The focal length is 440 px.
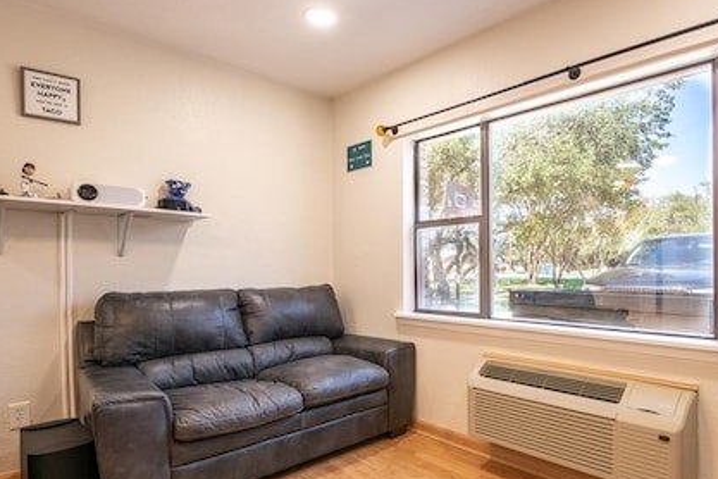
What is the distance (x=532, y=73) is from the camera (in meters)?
2.41

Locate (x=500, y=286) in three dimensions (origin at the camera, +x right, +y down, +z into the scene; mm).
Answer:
(926, 310, 2705)

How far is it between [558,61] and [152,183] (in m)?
2.54

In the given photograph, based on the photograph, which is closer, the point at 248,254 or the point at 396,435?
the point at 396,435

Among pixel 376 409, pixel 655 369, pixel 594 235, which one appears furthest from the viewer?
pixel 376 409

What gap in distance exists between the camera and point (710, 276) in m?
1.75

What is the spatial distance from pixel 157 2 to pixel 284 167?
1.30 metres

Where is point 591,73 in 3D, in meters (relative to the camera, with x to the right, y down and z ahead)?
(1.18, -0.83, 2.13)

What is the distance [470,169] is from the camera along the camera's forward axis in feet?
9.65

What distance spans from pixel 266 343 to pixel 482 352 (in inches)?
56.5

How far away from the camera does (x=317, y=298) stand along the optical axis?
3.35 meters

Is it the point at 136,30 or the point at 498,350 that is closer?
the point at 498,350

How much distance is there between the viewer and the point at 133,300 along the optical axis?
8.75 feet

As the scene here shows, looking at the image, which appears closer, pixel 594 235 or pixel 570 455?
pixel 570 455

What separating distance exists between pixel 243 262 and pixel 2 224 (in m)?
1.30

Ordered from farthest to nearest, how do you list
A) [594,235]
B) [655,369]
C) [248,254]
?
[248,254] → [594,235] → [655,369]

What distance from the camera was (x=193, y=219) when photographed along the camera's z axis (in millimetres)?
3145

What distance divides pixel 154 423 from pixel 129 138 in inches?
70.4

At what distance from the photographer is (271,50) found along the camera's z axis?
3.13 meters

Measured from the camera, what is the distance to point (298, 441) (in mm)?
2397

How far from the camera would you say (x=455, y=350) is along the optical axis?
2.76 meters

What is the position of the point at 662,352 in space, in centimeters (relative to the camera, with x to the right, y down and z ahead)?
(140, 52, 179)

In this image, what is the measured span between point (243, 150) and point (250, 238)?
64 centimetres
